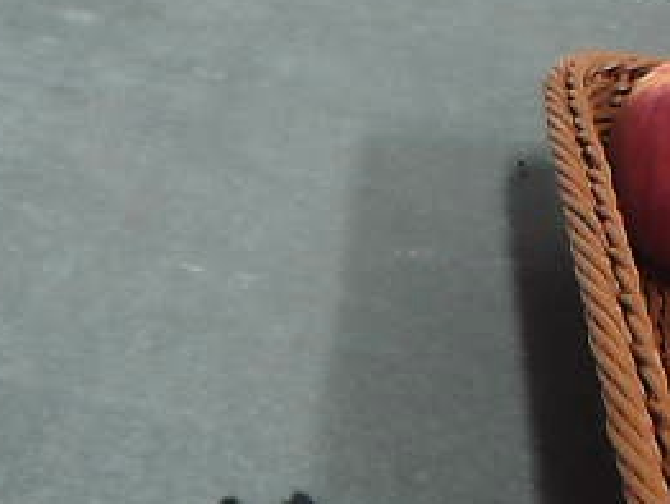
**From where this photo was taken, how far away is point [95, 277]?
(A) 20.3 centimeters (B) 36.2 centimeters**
(B)

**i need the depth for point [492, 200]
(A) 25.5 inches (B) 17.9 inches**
(B)

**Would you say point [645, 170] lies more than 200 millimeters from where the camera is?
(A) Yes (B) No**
(A)

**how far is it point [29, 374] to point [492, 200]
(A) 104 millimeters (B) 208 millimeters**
(B)

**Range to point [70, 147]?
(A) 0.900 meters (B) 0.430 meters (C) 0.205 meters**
(B)

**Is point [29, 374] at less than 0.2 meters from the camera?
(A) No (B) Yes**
(A)

